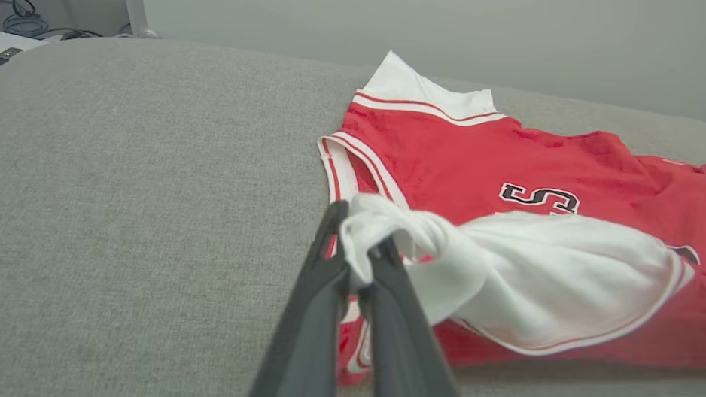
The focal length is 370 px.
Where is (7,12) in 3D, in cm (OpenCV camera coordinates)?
(-106.5, -57.5, 102.4)

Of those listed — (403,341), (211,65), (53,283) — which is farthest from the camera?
(211,65)

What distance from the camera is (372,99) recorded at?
1.122 feet

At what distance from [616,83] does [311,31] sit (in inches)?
23.14

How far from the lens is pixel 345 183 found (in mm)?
279

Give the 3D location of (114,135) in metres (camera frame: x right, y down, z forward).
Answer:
(-0.186, -0.049, 0.275)

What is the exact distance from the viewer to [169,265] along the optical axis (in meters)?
0.215

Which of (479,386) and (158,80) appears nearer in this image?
(479,386)

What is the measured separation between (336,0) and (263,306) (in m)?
0.538

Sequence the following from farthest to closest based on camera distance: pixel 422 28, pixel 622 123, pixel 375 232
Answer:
pixel 422 28, pixel 622 123, pixel 375 232

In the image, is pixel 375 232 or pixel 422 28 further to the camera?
pixel 422 28

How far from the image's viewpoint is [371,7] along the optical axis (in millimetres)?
594

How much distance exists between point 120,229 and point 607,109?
567 millimetres

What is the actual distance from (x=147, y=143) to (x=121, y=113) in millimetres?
48

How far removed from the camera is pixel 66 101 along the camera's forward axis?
297mm

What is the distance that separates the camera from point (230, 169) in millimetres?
270

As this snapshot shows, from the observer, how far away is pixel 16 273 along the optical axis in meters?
0.195

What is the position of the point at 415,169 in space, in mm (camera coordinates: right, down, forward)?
(51, -24, 300)

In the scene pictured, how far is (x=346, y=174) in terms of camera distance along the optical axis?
285 millimetres

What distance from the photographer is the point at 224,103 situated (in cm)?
32.3

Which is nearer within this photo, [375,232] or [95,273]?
[375,232]

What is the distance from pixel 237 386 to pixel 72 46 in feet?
1.316

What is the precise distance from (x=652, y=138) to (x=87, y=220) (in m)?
0.577
